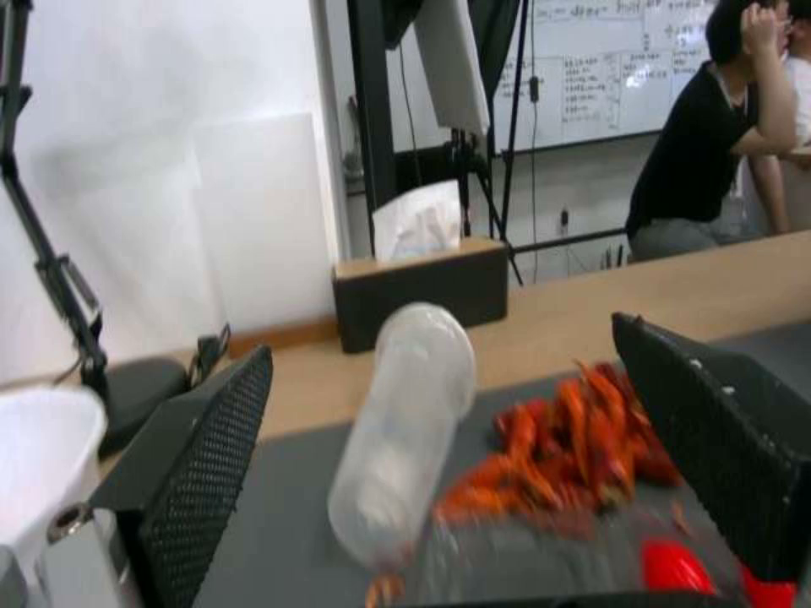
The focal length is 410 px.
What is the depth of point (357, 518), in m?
0.248
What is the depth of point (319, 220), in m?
0.558
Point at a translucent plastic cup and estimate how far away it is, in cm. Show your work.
Pixel: (406, 431)
Endpoints: (354, 422), (449, 452)
Apparent span = √((449 - 354)² + (452 - 422)²) = 100 px
True span ≈ 7.5 cm
Distance from the camera = focal length × true span / apparent span = 410 × 7.5 / 100 = 30.8 cm
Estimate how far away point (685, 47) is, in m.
2.367
